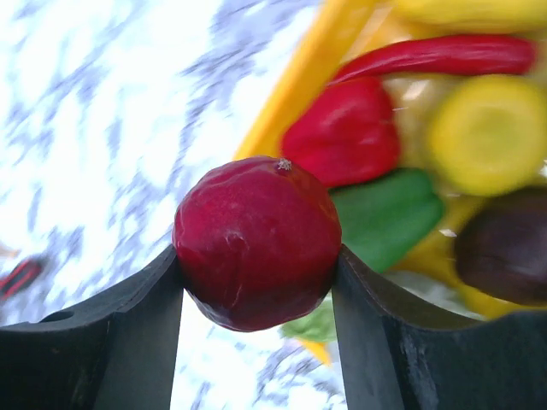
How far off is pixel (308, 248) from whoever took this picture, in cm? 11.7 cm
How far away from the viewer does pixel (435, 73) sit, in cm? 23.9 cm
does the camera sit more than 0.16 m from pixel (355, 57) yes
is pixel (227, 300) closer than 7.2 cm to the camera no
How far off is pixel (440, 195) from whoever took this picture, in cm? 23.6 cm
